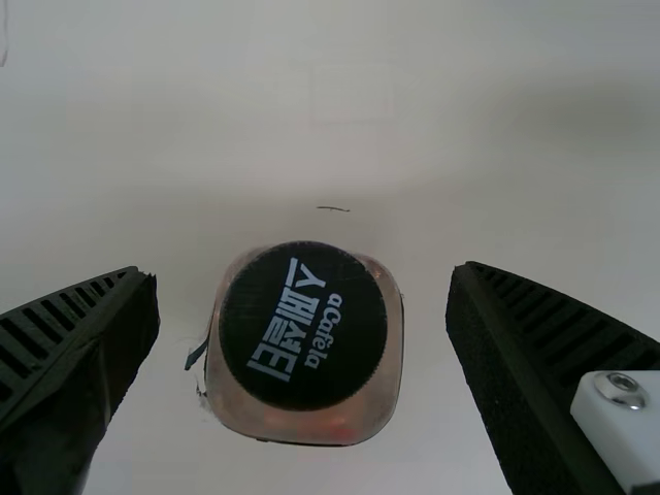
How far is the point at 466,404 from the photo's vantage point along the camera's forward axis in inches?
9.54

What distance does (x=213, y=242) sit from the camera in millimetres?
265

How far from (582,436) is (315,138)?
0.839 feet

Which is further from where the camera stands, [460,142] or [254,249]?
[460,142]

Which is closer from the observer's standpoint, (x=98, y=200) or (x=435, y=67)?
(x=98, y=200)

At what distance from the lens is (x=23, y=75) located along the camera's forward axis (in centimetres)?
29.6

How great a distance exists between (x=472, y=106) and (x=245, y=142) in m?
0.172

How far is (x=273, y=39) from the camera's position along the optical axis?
1.031ft

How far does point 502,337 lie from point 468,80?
277 millimetres

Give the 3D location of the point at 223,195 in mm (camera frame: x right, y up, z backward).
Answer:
(-73, 31, -275)

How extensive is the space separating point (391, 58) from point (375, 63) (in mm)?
13

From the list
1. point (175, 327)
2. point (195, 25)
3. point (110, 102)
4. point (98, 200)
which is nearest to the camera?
point (175, 327)

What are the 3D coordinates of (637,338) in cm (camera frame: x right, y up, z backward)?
(6.0, -1.9, -7.8)

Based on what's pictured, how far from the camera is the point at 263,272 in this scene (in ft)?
0.294

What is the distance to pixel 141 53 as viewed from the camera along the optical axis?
0.306 meters

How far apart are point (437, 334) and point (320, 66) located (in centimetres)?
21.5

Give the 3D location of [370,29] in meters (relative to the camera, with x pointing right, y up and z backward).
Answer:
(0.033, 0.170, -0.321)

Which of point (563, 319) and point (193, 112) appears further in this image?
point (193, 112)

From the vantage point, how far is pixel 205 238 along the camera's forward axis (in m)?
0.266

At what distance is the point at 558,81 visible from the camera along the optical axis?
31.4 cm

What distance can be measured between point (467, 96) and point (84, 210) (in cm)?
28.8

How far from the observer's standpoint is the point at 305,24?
0.320 m

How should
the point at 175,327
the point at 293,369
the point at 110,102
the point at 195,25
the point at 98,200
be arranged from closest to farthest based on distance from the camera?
the point at 293,369
the point at 175,327
the point at 98,200
the point at 110,102
the point at 195,25
